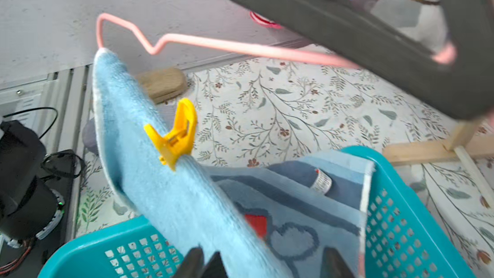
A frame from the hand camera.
<question>If a rail moved the gripper sideways until it reached the yellow clothespin, would it carry the gripper right or left in the camera image?</question>
<answer>left</answer>
<question>I want to add a text label beside the yellow clothespin on its side facing the gripper. Should it go to the left or right of the yellow clothespin?</question>
<answer>right</answer>
